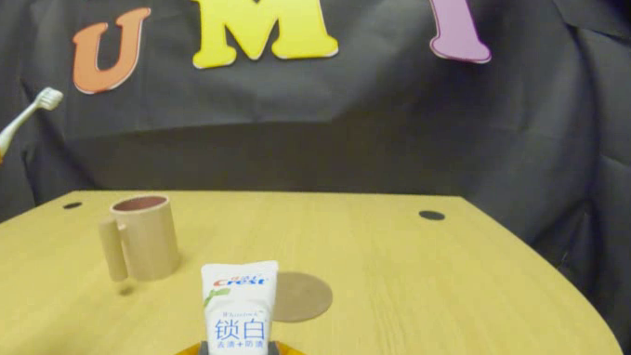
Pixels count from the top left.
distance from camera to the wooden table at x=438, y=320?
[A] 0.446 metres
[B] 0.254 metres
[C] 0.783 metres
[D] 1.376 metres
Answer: B
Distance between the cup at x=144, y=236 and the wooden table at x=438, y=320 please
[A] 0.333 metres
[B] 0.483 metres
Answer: A
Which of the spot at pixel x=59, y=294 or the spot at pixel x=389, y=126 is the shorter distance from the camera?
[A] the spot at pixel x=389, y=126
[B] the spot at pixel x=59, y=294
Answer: B
